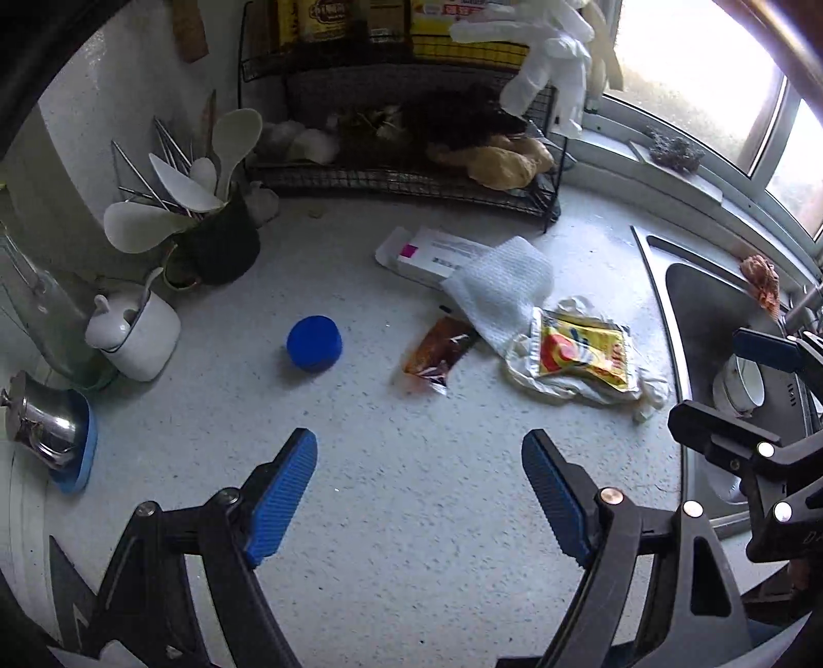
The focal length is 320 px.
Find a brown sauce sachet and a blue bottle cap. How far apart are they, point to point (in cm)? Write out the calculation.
Brown sauce sachet: pixel (438, 353), depth ~ 24.1 cm
Blue bottle cap: pixel (314, 344), depth ~ 23.6 cm
Offset across the image ~ 9.7 cm
Depth offset = 24.1 - 23.6 = 0.5 cm
Distance = sqrt(offset across the image**2 + depth offset**2) = sqrt(9.7**2 + 0.5**2) = 9.7 cm
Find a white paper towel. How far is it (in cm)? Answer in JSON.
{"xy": [502, 292], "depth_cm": 24.4}
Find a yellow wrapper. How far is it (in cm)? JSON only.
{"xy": [584, 353], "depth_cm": 23.0}
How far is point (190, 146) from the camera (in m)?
0.210
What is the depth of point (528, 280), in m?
0.248
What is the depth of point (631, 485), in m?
0.182
